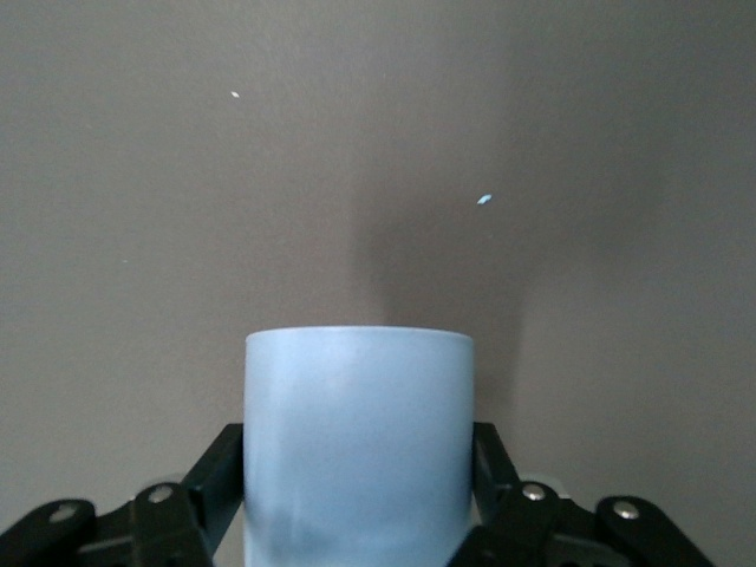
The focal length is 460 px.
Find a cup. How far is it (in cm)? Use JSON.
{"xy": [358, 412], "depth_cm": 11.0}
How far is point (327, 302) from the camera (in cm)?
26.3
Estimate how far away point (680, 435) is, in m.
0.262
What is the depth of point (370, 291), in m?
0.261
